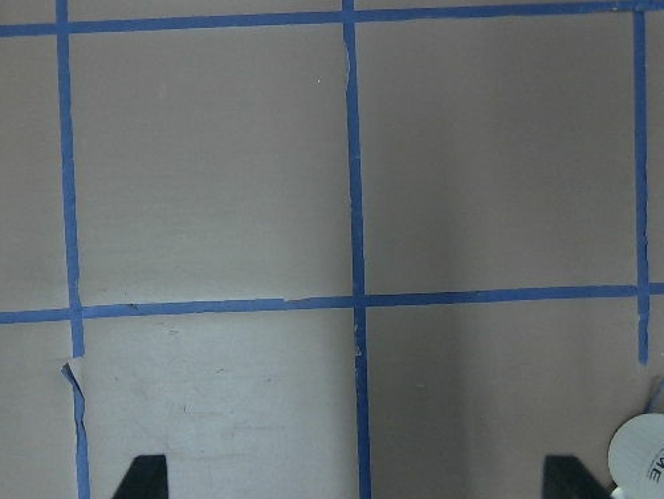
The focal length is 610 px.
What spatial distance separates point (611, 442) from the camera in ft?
1.751

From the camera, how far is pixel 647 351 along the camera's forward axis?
53.3 cm

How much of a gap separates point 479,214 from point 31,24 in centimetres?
40.6

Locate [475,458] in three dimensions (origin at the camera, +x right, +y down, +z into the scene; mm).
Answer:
(121, 178, 529)

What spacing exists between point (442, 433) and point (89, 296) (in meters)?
0.320

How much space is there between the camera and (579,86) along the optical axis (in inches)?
20.60

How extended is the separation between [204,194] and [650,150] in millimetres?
375

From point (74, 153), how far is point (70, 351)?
167 mm

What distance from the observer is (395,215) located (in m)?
0.520

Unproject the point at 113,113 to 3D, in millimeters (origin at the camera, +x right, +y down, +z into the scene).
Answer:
(-183, -114, 506)

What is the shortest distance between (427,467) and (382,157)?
26.6cm

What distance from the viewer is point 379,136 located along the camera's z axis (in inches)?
20.35

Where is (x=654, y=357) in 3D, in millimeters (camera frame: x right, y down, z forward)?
(272, 92, 534)

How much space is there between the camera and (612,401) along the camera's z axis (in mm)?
533

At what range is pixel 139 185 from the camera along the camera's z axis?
20.04 inches

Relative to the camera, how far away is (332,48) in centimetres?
51.3

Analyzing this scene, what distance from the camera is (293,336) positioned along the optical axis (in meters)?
0.519

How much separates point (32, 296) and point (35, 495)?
170 millimetres
